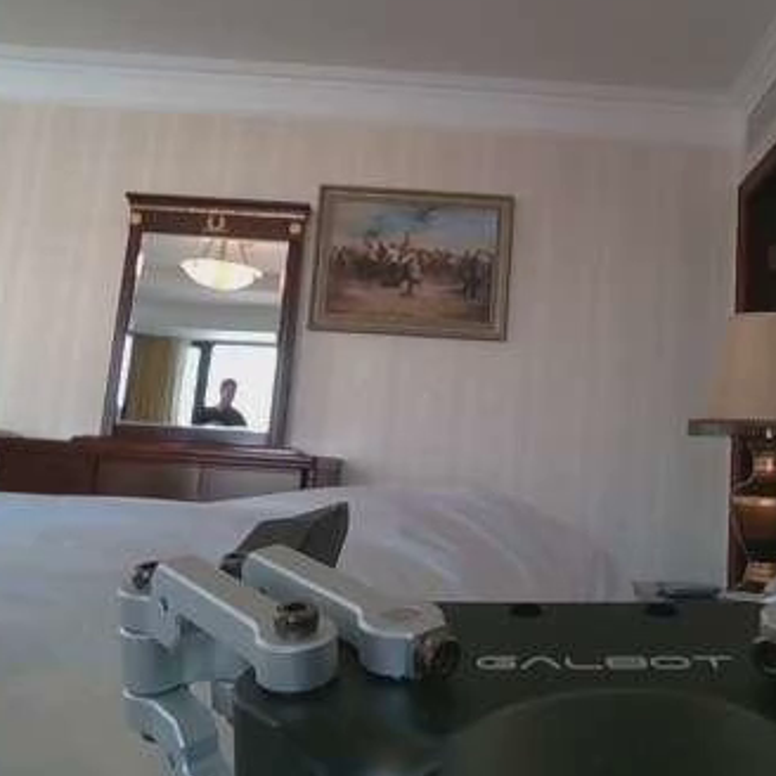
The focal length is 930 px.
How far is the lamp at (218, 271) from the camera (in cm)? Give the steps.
True size ≈ 22.4 cm
Edge pixels: (199, 285), (245, 252)
Size in pixels = √((245 − 199)² + (285 − 252)²) = 57 px
Depth = focal length × true size / size in pixels = 930 × 22.4 / 57 = 365.5 cm
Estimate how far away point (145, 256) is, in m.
3.70
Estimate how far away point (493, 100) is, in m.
3.90
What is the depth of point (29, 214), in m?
3.76
